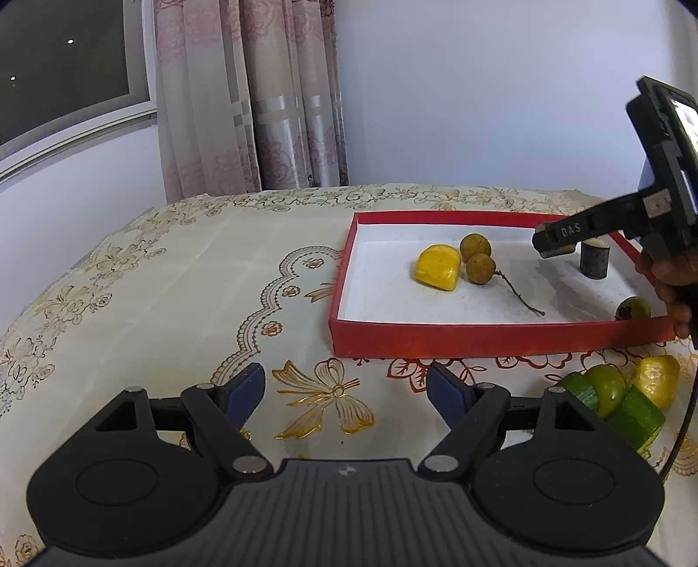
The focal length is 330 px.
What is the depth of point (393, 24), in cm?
85.8
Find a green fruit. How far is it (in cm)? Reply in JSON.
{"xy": [607, 380], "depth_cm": 14.3}
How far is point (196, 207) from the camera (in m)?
0.546
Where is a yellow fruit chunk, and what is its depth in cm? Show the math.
Location: (437, 268)
Edges: (418, 259), (459, 271)
Apparent span = √((459 − 418)² + (271 − 259)²) = 43 px
Physical span ≈ 3.7 cm
Distance from the camera = focal length × physical span / apparent span = 330 × 3.7 / 43 = 28.4 cm
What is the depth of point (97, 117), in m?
0.563
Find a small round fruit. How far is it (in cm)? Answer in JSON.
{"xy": [480, 266], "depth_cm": 27.1}
